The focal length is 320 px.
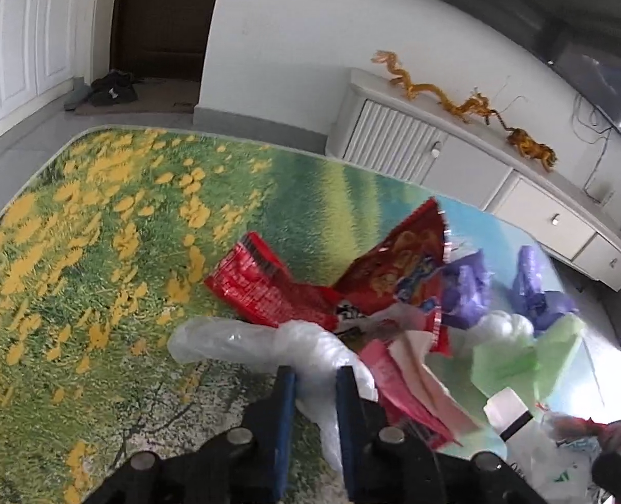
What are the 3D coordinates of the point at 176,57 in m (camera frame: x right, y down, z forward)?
(-0.825, -1.248, 1.594)

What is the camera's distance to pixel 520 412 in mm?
113

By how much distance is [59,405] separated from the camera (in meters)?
0.106

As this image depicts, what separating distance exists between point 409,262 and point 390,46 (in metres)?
1.144

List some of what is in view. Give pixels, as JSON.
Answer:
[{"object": "clear plastic bag", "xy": [268, 344]}]

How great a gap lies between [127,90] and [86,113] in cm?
26.5

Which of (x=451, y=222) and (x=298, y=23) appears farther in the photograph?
(x=298, y=23)

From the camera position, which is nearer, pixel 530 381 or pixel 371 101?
pixel 530 381

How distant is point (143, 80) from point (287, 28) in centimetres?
121.5

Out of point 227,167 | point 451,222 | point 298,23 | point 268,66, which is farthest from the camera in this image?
point 268,66

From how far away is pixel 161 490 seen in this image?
55 millimetres

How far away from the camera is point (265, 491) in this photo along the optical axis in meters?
0.058

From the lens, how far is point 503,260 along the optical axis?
288mm

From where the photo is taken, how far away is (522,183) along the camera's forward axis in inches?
38.63

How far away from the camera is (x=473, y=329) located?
167 mm

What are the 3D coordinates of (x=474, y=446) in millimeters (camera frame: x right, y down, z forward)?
(98, 113, 144)

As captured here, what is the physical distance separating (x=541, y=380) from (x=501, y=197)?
1.111m

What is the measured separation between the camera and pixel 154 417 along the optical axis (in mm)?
120
